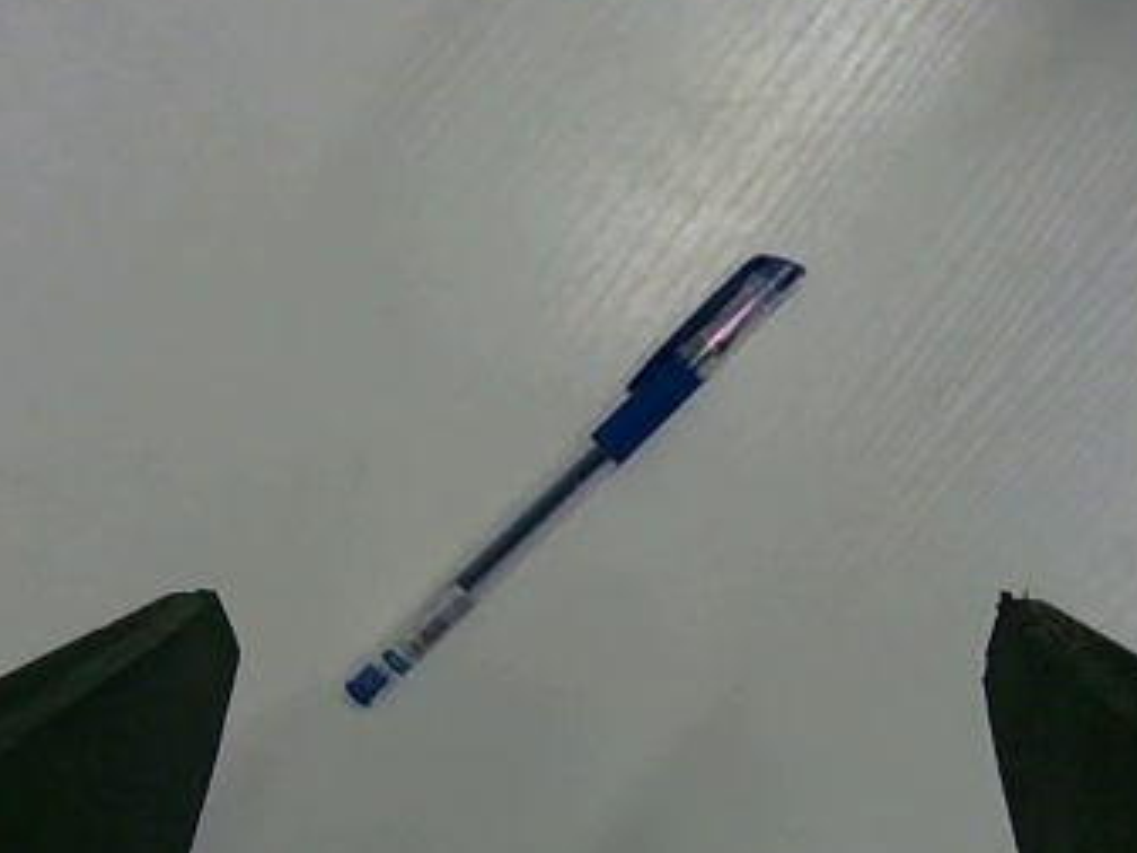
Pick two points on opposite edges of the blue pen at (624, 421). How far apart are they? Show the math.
Actual span ~ 14.8 cm
Opposite edges: (349, 698), (784, 262)
Span in pixels = sqrt((784 - 349)**2 + (698 - 262)**2) = 616 px
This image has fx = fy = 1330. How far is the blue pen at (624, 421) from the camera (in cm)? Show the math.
Depth = focal length * actual span / span in pixels = 1330 * 14.8 / 616 = 32.0 cm
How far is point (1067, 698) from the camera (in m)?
0.122
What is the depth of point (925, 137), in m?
0.329
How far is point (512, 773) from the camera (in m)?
0.323
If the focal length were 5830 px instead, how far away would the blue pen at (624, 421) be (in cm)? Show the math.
Depth = focal length * actual span / span in pixels = 5830 * 14.8 / 616 = 140.1 cm
